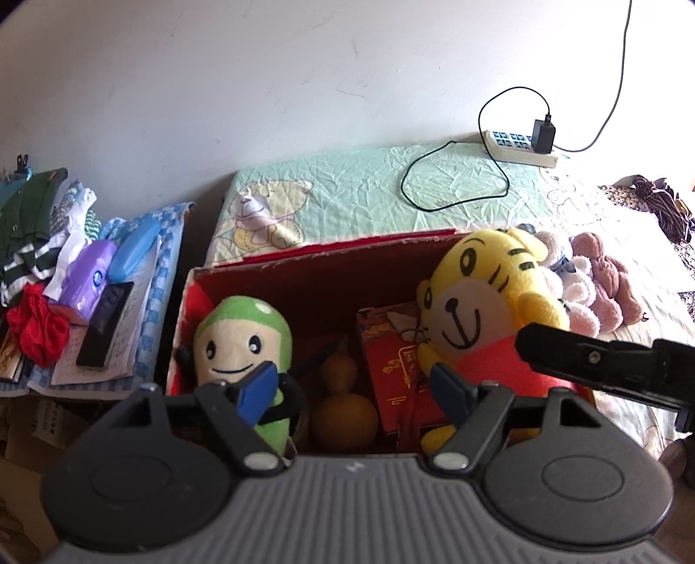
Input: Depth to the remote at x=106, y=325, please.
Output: It's about 38.7 centimeters away.
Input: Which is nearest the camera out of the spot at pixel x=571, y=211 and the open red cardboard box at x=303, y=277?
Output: The open red cardboard box at x=303, y=277.
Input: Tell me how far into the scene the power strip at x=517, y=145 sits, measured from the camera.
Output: Around 56.9 centimeters.
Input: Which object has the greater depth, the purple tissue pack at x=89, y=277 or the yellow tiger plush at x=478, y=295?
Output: It's the purple tissue pack.
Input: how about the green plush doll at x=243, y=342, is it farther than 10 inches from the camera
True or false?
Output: False
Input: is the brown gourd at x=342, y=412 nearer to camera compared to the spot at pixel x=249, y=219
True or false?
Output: True
